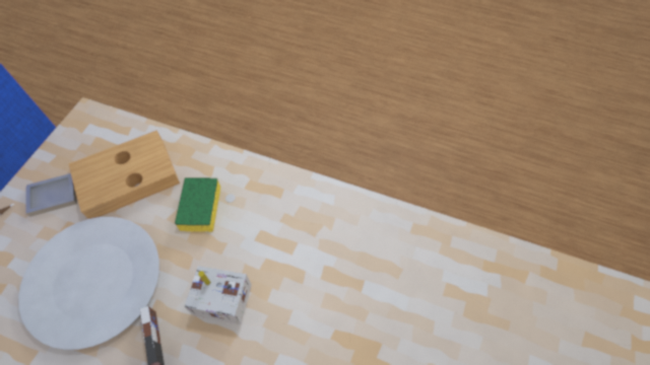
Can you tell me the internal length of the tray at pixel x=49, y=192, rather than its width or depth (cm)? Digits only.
8
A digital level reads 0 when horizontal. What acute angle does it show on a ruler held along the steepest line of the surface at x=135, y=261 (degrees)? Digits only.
15
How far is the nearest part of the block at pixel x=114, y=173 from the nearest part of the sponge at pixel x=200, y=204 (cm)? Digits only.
2
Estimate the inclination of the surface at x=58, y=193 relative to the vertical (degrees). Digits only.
90
